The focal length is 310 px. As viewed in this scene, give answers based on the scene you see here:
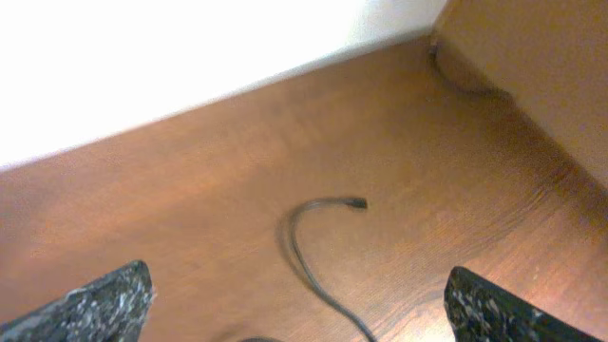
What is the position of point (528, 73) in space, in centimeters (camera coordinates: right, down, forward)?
(43.0, -18.7, 58.4)

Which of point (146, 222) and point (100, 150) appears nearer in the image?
point (146, 222)

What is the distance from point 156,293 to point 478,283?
340 mm

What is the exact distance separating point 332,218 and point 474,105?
1.294ft

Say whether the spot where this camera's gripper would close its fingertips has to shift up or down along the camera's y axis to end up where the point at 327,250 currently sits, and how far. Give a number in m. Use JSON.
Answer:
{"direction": "down", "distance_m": 0.067}

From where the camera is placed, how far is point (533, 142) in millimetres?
579

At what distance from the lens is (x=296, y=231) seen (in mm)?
398

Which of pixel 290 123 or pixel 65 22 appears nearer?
pixel 65 22

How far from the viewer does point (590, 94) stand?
518 mm

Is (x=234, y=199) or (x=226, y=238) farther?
(x=234, y=199)

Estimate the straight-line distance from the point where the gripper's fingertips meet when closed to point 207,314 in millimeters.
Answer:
284

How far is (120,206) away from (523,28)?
725 millimetres

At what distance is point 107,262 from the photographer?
0.336 m

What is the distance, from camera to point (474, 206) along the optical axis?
1.558 ft

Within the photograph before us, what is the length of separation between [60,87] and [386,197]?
16.88 inches

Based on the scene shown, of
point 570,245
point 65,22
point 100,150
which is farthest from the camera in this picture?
point 570,245

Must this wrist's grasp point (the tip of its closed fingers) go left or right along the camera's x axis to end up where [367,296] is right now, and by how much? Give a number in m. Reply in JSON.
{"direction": "right", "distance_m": 0.077}

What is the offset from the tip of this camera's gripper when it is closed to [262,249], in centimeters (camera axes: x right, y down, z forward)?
(-5.0, 6.2, 28.3)

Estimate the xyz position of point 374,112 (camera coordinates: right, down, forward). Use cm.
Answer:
(12.2, -10.2, 53.3)

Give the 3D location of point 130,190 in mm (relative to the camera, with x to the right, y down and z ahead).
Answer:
(-216, 24, 381)

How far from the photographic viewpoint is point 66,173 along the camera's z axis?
14.77 inches

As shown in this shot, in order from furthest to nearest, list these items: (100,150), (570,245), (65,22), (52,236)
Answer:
1. (570,245)
2. (100,150)
3. (52,236)
4. (65,22)

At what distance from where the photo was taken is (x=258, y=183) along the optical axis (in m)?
0.421

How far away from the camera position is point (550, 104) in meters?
0.572

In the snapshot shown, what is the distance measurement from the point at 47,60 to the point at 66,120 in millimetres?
89

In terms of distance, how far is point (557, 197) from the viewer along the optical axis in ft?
1.709

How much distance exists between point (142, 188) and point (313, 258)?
0.232 metres
